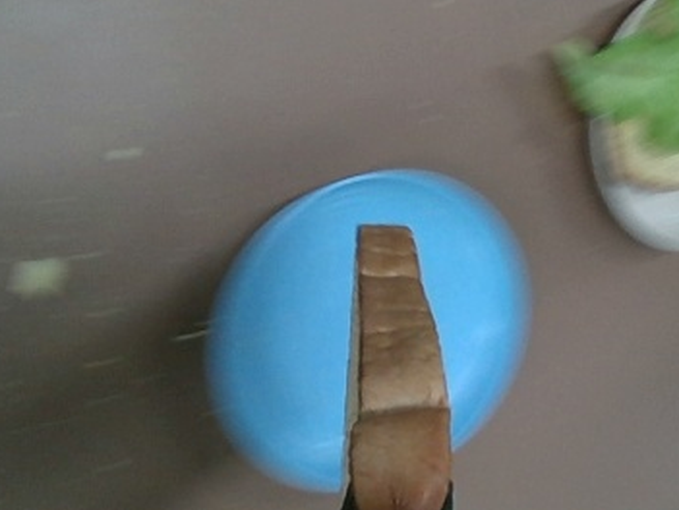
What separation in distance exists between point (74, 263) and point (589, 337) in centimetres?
36.1

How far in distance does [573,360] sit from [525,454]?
0.262ft

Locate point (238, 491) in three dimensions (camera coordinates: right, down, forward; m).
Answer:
(-0.060, 0.144, 0.471)

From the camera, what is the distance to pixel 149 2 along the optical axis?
1.305ft

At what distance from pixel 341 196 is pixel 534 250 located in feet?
0.522

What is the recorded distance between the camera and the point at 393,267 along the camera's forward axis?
0.204 meters

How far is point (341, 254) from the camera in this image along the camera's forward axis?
457 millimetres

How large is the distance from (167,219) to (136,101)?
6.4 centimetres

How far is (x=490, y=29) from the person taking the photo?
0.473 metres

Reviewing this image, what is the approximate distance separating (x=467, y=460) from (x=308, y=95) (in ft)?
0.920

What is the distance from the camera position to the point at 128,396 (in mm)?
435

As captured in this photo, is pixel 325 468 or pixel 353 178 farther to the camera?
pixel 325 468

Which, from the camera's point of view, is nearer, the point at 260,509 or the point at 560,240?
the point at 260,509

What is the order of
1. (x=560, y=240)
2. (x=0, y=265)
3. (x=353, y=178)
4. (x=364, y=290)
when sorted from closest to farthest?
(x=364, y=290), (x=0, y=265), (x=353, y=178), (x=560, y=240)

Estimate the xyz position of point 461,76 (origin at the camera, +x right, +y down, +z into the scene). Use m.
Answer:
(0.078, -0.115, 0.472)

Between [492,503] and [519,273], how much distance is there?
0.572 feet

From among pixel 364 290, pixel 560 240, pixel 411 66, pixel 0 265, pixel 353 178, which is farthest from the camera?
pixel 560 240

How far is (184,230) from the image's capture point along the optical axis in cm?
42.7

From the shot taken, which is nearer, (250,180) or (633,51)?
(250,180)

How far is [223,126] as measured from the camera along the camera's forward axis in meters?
0.424

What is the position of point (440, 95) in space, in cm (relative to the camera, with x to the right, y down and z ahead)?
(6.4, -10.1, 46.9)

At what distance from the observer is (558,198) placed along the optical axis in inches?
20.44

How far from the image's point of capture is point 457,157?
48.3 cm
